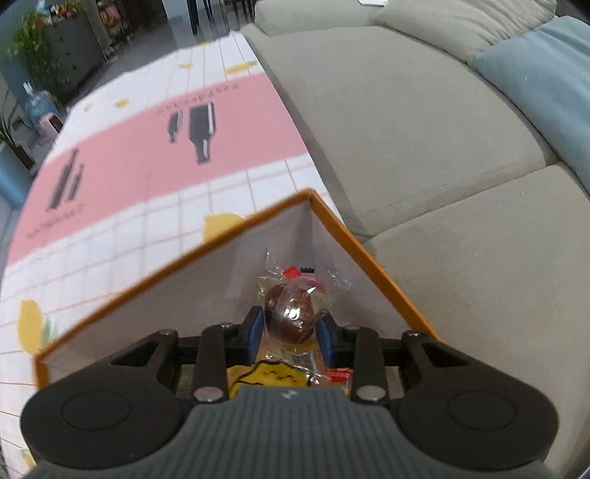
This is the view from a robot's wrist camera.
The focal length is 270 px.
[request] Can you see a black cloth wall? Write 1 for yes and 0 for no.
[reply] 0
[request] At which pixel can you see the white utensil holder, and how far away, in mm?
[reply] I don't see any white utensil holder in this image.
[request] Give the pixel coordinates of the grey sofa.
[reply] 424,129
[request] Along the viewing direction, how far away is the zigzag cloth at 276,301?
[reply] This image doesn't seem to have a zigzag cloth in it.
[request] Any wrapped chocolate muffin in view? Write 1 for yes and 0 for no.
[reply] 1
